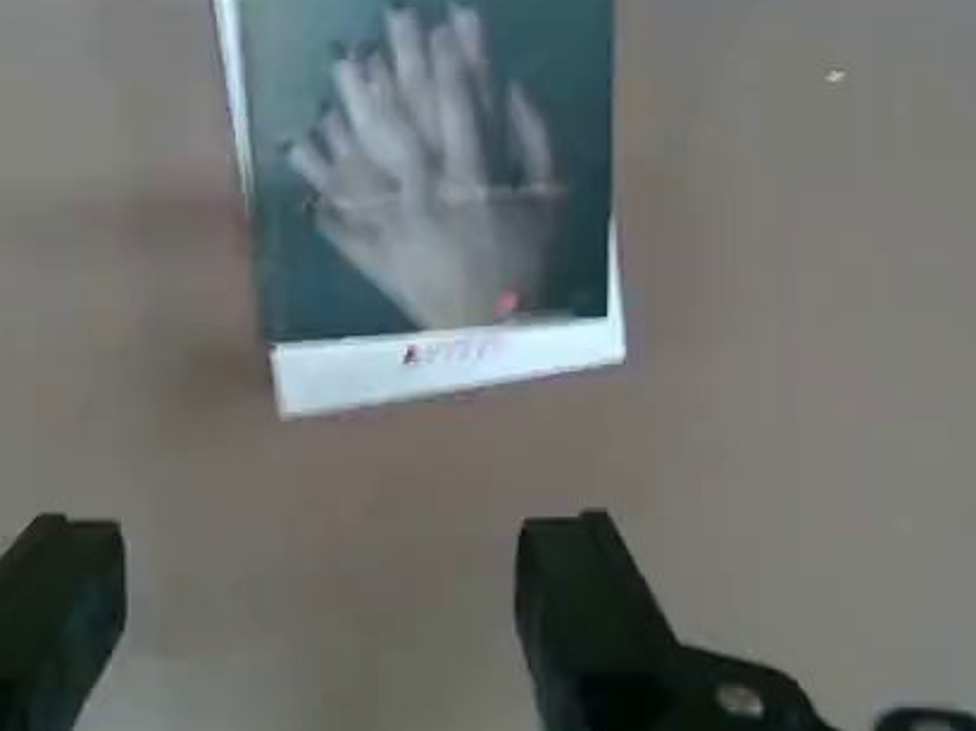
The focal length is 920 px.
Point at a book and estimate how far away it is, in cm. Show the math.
Position in the image: (417, 5)
Endpoints: (234, 139), (610, 131)
Apparent span = √((610 - 234)² + (139 - 131)²) = 376 px
True span ≈ 17.1 cm
Depth = focal length × true span / apparent span = 920 × 17.1 / 376 = 41.8 cm
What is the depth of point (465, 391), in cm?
49.7
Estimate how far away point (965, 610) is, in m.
0.576
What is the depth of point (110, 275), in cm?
45.8
